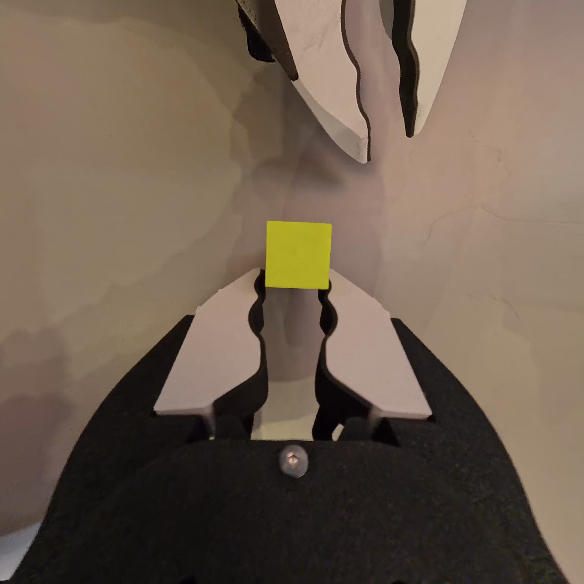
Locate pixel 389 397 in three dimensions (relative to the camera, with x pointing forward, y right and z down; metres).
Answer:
(0.065, 0.026, 0.028)

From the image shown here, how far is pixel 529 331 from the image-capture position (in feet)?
0.581

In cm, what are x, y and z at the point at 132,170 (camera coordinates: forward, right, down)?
(16.2, -10.5, -8.0)

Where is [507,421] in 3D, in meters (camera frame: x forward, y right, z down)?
(0.183, 0.161, 0.097)

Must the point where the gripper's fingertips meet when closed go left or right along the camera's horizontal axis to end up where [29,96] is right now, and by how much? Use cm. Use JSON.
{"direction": "left", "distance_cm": 16.8}

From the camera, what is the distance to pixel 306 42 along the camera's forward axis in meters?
0.097

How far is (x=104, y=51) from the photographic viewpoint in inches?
6.07

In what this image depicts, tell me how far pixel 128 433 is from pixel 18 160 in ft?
0.690

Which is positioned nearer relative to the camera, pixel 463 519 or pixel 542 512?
pixel 463 519

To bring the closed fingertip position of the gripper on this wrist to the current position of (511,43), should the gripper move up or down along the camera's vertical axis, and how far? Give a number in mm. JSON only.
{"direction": "up", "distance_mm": 150}

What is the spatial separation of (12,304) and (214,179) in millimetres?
164

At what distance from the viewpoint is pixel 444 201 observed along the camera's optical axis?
16.8cm

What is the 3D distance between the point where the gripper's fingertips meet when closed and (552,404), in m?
0.219

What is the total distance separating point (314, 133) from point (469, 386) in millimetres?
209

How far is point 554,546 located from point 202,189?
1.250 feet

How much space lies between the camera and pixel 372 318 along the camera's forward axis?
9.3cm

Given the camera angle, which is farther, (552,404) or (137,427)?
(552,404)

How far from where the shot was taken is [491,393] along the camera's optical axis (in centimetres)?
18.1

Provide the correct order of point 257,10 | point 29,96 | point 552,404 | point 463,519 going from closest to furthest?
point 463,519, point 257,10, point 29,96, point 552,404

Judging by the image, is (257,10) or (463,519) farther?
(257,10)

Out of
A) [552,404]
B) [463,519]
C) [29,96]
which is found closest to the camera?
[463,519]

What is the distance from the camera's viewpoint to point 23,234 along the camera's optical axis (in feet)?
0.539

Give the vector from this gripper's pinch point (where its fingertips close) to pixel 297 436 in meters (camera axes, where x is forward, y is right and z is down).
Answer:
(0.039, 0.004, 0.117)

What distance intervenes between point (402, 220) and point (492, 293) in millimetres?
83

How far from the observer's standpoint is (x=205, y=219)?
0.545 ft

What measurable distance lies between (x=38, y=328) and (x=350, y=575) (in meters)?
0.229

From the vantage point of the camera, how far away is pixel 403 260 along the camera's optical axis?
0.561 ft
